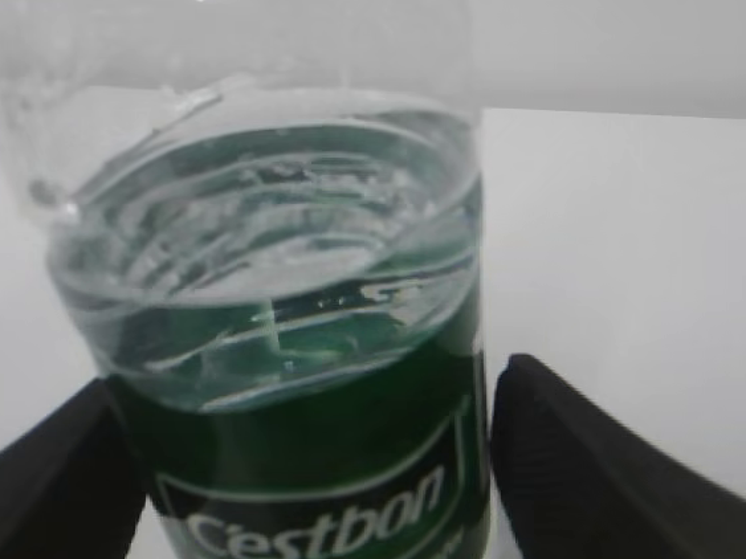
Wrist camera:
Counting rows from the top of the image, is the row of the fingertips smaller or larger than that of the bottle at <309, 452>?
The row number is smaller for the fingertips.
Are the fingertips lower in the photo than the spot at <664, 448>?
No.
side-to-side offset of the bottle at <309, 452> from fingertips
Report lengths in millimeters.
Best guess: 2 mm left.
